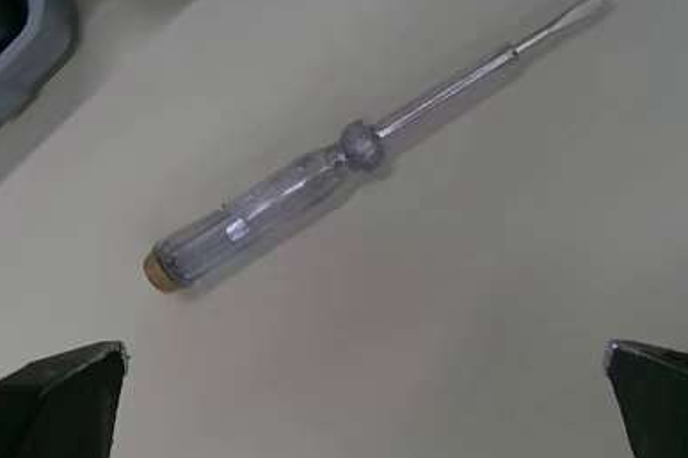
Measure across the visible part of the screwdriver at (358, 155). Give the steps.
Actual span: about 13.8 cm
Endpoints: (151, 283), (610, 2)
Apparent span = sqrt((610 - 151)^2 + (283 - 2)^2) = 538 px
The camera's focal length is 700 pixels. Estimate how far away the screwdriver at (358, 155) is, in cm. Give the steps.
Distance from the camera = focal length * actual span / apparent span = 700 * 13.8 / 538 = 18.0 cm
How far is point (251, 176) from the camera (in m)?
0.194
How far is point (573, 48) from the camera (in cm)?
17.1
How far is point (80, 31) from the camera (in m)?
0.205
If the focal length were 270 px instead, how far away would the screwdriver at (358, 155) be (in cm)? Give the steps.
Distance from the camera = focal length * actual span / apparent span = 270 * 13.8 / 538 = 6.9 cm
